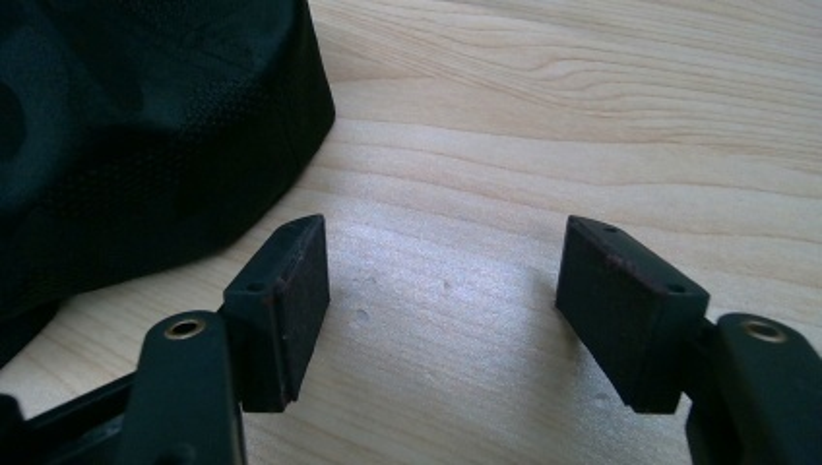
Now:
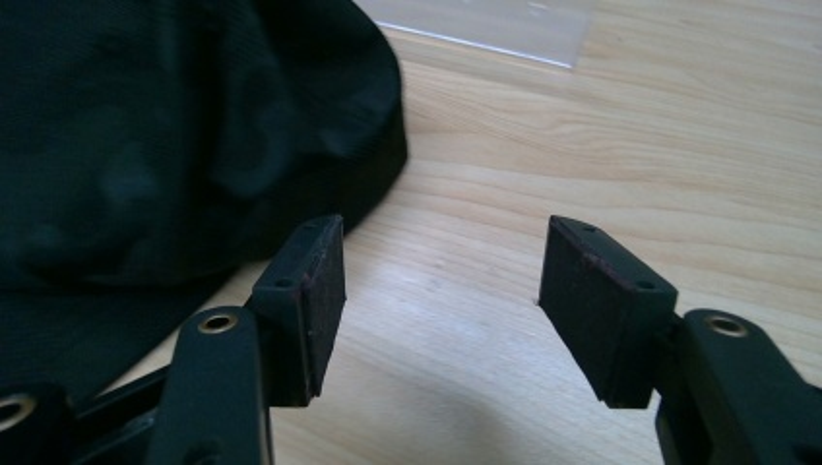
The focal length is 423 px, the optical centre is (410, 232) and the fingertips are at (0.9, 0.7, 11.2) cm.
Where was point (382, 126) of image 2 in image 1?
[263, 74]
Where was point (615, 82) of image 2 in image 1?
[627, 0]
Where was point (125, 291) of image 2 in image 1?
out of view
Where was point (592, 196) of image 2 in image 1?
[596, 168]
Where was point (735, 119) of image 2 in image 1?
[794, 47]
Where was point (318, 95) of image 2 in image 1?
[154, 20]
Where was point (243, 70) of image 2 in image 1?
out of view
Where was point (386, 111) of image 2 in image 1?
[272, 49]
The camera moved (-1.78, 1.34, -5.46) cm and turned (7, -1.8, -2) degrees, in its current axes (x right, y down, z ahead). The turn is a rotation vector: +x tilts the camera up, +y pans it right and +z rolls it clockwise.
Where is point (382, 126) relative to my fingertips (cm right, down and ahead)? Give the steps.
Same point in image 1: (263, 74)
Lens distortion: small
Without the rotation = (263, 74) rotated by (-7, 1.8, 2) degrees = (287, 127)
Disparity in x = 287 - 382 = -95 px
Pixels from centre = 287 - 410 = -123 px
Depth = (focal length * move right - pixels from centre * move ahead) / disparity = (423 * (-1.78) - (-123) * (-5.46)) / (-95) = (-752.94 - 671.58) / (-95) = -1424.52 / (-95) = 15.0 cm
Right of the camera = (x - centre x) * depth / focal length = (382 - 410) * 15.0 / 423 = -1.0 cm
Down from the camera = (y - centre y) * depth / focal length = (126 - 232) * 15.0 / 423 = -3.8 cm
Offset = (right, down, depth) - fingertips = (-1.0, -3.8, 15.0) - (0.9, 0.7, 11.2) = (-1.9, -4.5, 3.8) cm
Between the fingers? no
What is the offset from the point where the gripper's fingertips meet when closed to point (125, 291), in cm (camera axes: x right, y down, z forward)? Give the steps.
Same point in image 1: out of view, so can't triangulate
Depth ≈ 14.9 cm
Right of the camera ≈ -10.2 cm
Down from the camera ≈ 2.1 cm
Offset = (right, down, depth) - fingertips = (-10.2, 2.1, 14.9) - (0.9, 0.7, 11.2) = (-11.1, 1.4, 3.7) cm
Between the fingers? no
